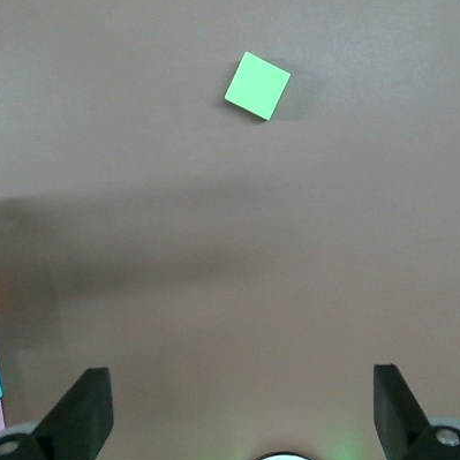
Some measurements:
The green cube at column 257, row 85 - up or down from the gripper axis in the wrist image? Tell me briefly.
Nudge it up.
Say the depth of the green cube at column 257, row 85. Tell me briefly.
Roughly 53.5cm.
